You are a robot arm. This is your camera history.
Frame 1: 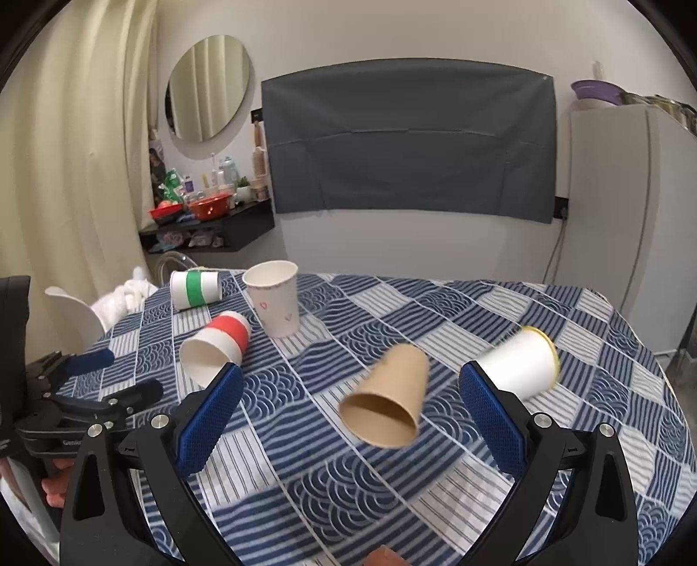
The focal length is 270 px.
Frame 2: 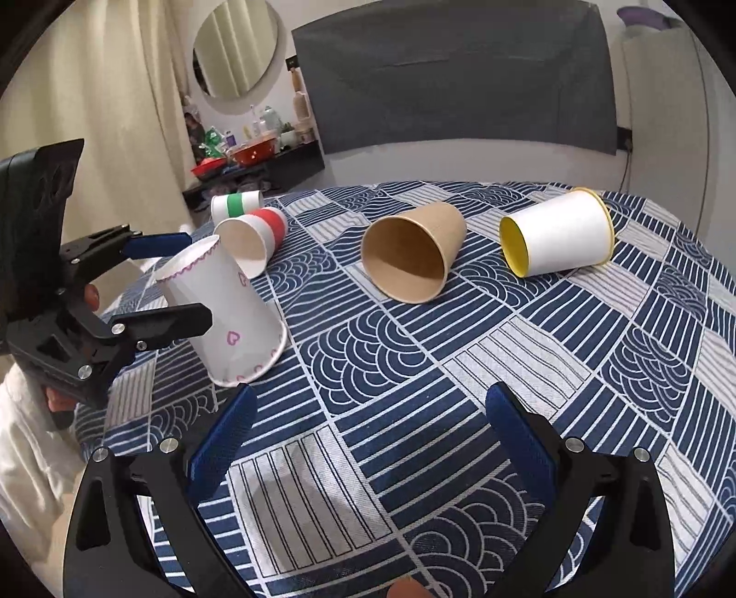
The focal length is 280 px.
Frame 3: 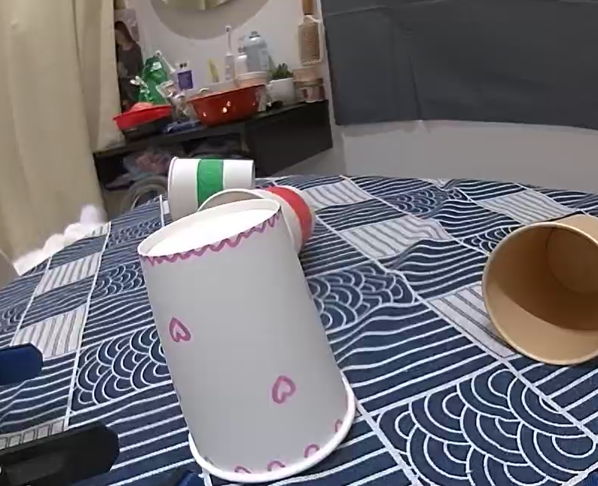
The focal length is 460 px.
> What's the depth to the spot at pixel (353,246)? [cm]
36.2 centimeters
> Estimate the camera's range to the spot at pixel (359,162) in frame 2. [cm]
101.7 centimeters
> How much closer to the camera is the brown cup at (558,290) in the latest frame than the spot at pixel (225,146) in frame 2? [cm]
83.5 centimeters
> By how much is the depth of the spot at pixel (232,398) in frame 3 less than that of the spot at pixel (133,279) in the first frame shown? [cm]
70.9 centimeters
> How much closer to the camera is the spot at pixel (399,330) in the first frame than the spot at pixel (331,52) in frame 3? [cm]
76.3 centimeters
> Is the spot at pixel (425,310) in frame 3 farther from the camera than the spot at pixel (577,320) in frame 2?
yes
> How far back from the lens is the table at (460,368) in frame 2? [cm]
16.1 centimeters
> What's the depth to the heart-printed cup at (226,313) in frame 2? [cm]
15.9 centimeters
